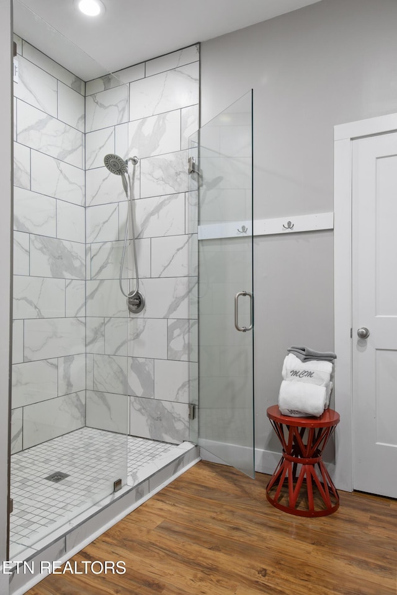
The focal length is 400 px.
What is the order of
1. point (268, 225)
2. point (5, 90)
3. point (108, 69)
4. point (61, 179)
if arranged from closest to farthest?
1. point (5, 90)
2. point (61, 179)
3. point (268, 225)
4. point (108, 69)

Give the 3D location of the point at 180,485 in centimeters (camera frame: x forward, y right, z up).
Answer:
(220, -10, -105)

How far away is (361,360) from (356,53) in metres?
1.65

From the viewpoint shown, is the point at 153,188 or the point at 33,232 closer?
the point at 33,232

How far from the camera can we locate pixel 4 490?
138 cm

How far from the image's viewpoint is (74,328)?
172cm

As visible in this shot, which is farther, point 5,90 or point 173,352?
point 173,352

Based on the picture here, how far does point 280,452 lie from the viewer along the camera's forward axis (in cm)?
232

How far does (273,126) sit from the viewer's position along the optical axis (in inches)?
92.8

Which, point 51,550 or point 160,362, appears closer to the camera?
point 51,550

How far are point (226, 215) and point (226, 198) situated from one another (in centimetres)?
10

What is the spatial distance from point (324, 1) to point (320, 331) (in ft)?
6.02

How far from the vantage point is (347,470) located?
2123 millimetres

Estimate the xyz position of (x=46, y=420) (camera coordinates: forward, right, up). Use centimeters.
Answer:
(159, -61, -50)

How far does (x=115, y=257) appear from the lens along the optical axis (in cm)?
198

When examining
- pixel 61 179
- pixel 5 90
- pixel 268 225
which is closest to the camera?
pixel 5 90

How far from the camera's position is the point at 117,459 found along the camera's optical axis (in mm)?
1950

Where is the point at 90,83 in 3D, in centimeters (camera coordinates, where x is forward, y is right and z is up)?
(180, -49, 97)

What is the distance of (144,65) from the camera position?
278cm

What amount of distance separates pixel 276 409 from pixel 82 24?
2.50 meters

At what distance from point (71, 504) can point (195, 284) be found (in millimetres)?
1408

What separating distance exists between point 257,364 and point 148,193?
1371 millimetres

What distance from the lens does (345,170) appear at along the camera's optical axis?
2.14 metres
